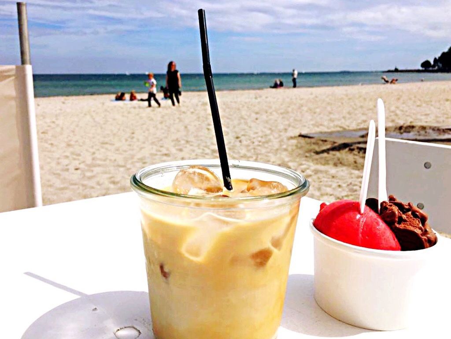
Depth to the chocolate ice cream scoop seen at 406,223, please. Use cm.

About 49.5 cm from the camera.

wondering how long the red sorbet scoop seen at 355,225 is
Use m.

Probably 0.063 m.

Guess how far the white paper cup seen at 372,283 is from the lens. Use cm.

Looks like 49.0 cm.

